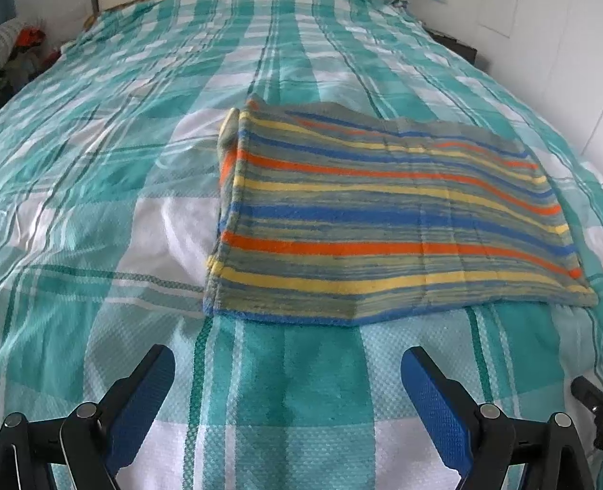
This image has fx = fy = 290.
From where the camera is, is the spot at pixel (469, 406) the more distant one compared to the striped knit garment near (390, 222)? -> no
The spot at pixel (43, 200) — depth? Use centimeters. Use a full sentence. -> The z-distance from the camera to the spot at pixel (43, 200) is 21.4 centimeters.
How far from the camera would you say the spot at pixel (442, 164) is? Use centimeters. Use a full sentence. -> Measured from the camera, the spot at pixel (442, 164) is 26.2 centimeters away.
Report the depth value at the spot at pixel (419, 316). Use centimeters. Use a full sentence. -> Along the camera's viewing axis, the spot at pixel (419, 316) is 16.4 centimeters out.
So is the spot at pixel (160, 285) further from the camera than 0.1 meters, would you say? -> yes
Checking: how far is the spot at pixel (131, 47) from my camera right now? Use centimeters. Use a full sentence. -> The spot at pixel (131, 47) appears at a camera distance of 73.6 centimeters.
